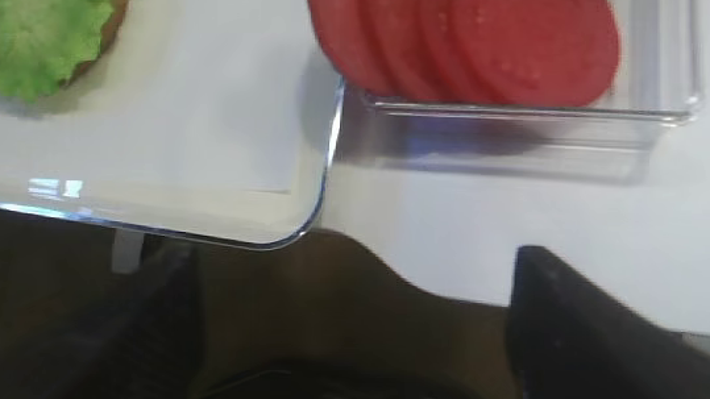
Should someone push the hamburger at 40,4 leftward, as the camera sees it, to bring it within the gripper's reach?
no

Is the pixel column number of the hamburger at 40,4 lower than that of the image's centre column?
yes

